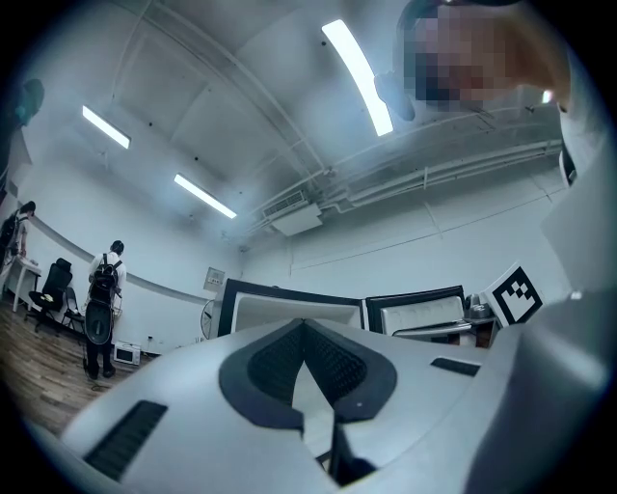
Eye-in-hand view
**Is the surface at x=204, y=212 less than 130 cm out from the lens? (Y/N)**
N

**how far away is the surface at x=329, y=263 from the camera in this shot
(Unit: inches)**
about 104.1 in

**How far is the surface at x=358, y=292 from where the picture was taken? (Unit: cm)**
about 216.7 cm

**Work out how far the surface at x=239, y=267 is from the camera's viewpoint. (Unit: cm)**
about 404.6 cm

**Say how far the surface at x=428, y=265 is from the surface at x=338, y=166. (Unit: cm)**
about 218.8 cm

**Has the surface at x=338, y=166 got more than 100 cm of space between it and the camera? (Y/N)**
Y

